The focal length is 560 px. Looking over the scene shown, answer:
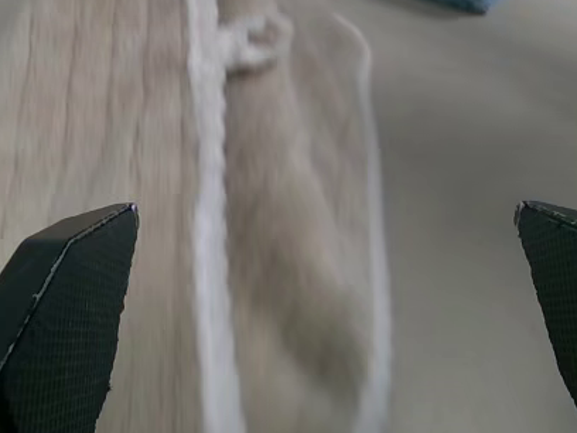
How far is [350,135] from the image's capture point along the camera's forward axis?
23.7 centimetres

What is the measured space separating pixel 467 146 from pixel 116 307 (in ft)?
0.64

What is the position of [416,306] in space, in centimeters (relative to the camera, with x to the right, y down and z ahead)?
(3.9, 2.7, 17.3)

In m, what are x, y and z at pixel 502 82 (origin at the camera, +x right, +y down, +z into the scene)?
(0.119, -0.075, 0.308)

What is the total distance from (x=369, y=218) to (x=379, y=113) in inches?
3.15

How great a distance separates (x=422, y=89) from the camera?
0.29 m

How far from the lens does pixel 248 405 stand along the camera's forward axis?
138mm

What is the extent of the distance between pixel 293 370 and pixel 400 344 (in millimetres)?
33

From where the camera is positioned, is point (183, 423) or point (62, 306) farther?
point (183, 423)

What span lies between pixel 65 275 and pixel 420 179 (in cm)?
17.4

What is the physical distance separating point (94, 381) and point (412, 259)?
0.419 ft

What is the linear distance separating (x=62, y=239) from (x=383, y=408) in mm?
100

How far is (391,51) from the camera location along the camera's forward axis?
0.33 meters

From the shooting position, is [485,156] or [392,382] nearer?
[392,382]

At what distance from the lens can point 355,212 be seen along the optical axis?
19.7 centimetres

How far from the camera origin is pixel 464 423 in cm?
14.6

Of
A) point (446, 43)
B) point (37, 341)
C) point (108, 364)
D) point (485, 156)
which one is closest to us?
point (37, 341)

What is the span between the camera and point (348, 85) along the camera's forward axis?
0.28 meters

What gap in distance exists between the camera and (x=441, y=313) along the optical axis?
0.17 meters

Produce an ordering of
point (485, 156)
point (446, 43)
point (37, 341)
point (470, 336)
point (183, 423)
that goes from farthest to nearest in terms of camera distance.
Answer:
point (446, 43), point (485, 156), point (470, 336), point (183, 423), point (37, 341)

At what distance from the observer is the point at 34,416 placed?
2.52 inches

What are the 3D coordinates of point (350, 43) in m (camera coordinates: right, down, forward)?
(0.037, -0.103, 0.326)

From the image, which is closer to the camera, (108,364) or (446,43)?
(108,364)
